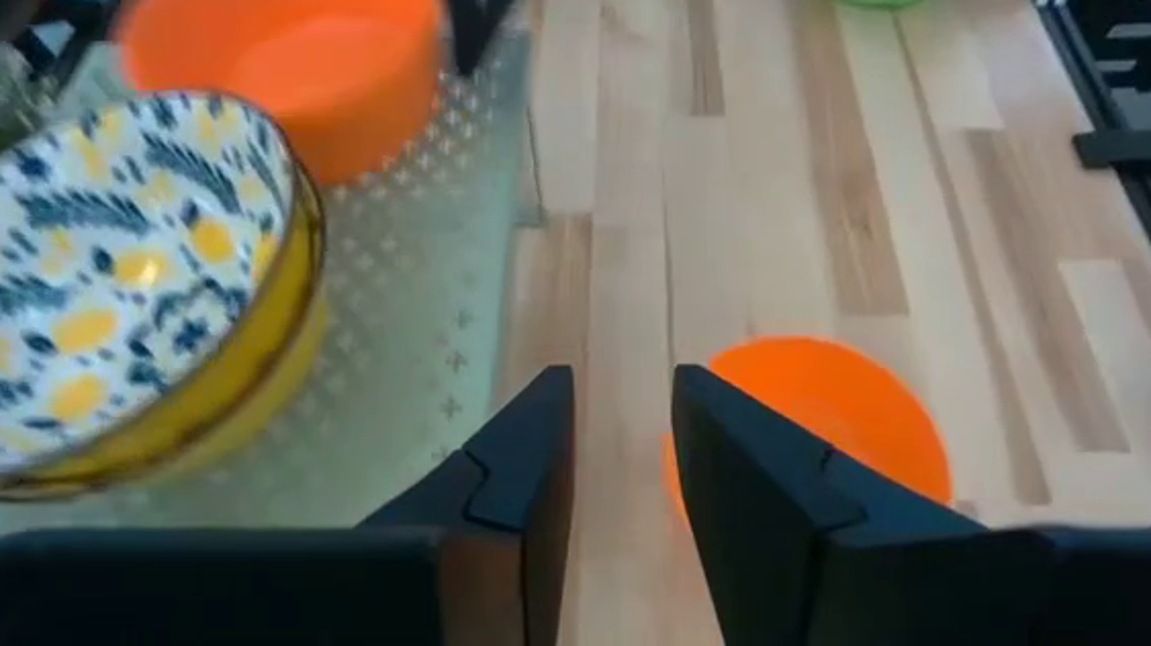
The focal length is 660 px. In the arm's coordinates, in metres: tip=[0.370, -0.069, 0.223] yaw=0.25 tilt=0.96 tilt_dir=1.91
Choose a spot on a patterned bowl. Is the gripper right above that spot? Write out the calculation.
Patterned bowl: at (93, 260)
Going straight down, the gripper lands at: (651, 617)
Offset right in the picture ≈ -0.173 m
Offset up in the picture ≈ 0.082 m
Picture right, in the arm's axes = (cos(yaw), sin(yaw)) = (cos(0.25), sin(0.25)) = (0.969, 0.247)
Picture up, in the arm's axes = (-sin(yaw), cos(yaw)) = (-0.247, 0.969)
Move = offset right * picture right + offset up * picture up = -0.173 * (0.969, 0.247) + 0.082 * (-0.247, 0.969) = (-0.188, 0.037) m
New position = tip + move = (0.370, -0.069) + (-0.188, 0.037) = (0.182, -0.032) m
Distance to move = sqrt((-0.188)^2 + 0.037^2) = 0.192 m
Lined up (within 0.02 m)? 0.192 >= 0.02, so no
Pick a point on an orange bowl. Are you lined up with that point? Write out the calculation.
Orange bowl: at (283, 15)
Going straight down, the gripper lands at: (651, 617)
Offset right in the picture ≈ -0.138 m
Offset up in the picture ≈ 0.207 m
Picture right, in the arm's axes = (cos(yaw), sin(yaw)) = (cos(0.25), sin(0.25)) = (0.969, 0.247)
Picture up, in the arm's axes = (-sin(yaw), cos(yaw)) = (-0.247, 0.969)
Move = offset right * picture right + offset up * picture up = -0.138 * (0.969, 0.247) + 0.207 * (-0.247, 0.969) = (-0.185, 0.166) m
New position = tip + move = (0.370, -0.069) + (-0.185, 0.166) = (0.185, 0.097) m
Distance to move = sqrt((-0.185)^2 + 0.166^2) = 0.249 m
Lined up (within 0.02 m)? 0.249 >= 0.02, so no
